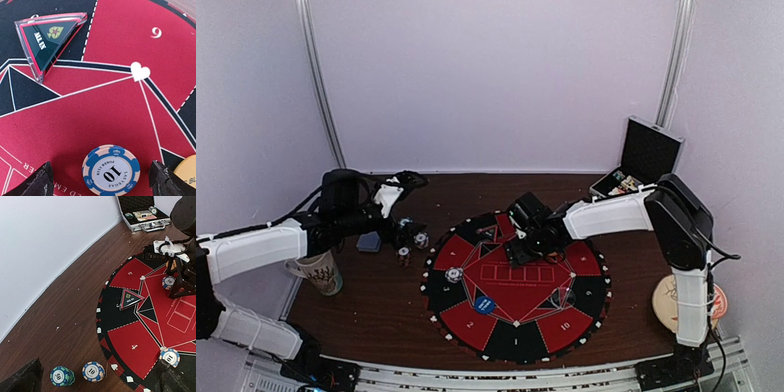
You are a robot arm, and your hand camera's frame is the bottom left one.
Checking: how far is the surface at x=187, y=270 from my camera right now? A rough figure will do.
The camera is 9 inches from the surface at x=187, y=270.
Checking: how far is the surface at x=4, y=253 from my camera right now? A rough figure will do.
The camera is 14 inches from the surface at x=4, y=253.
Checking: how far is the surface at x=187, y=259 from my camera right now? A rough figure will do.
The camera is 9 inches from the surface at x=187, y=259.
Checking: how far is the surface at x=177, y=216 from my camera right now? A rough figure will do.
The camera is 7 inches from the surface at x=177, y=216.
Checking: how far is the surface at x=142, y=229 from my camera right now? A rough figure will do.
The camera is 22 inches from the surface at x=142, y=229.
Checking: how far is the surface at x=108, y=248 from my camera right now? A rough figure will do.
The camera is 21 inches from the surface at x=108, y=248.
